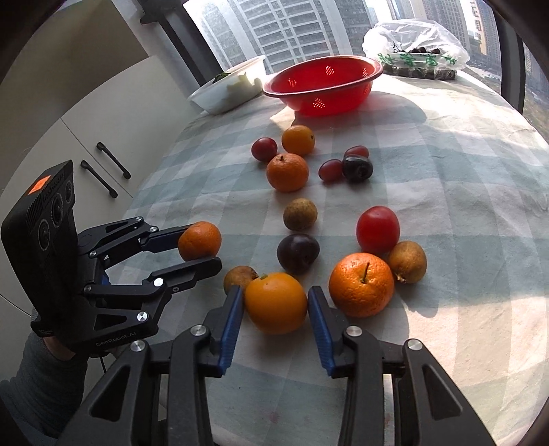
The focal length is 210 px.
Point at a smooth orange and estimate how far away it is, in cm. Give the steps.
Location: (275, 303)
Edges: (247, 314), (306, 294)
Size in the image = √((306 - 247)² + (314 - 294)²) = 62 px
True size ≈ 3.5 cm
Distance = focal length · true size / size in the image = 210 · 3.5 / 62 = 11.9 cm
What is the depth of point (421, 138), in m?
0.174
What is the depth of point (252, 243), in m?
0.185
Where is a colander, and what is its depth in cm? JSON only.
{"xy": [323, 84], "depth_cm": 31.6}
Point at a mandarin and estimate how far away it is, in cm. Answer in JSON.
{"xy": [200, 240], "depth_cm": 15.0}
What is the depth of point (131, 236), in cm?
15.3
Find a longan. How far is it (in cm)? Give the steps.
Location: (240, 276)
Edges: (224, 290), (251, 267)
Size in the image = √((251 - 224)² + (290 - 267)²) = 35 px
True size ≈ 2.6 cm
Distance = focal length · true size / size in the image = 210 · 2.6 / 35 = 15.6 cm
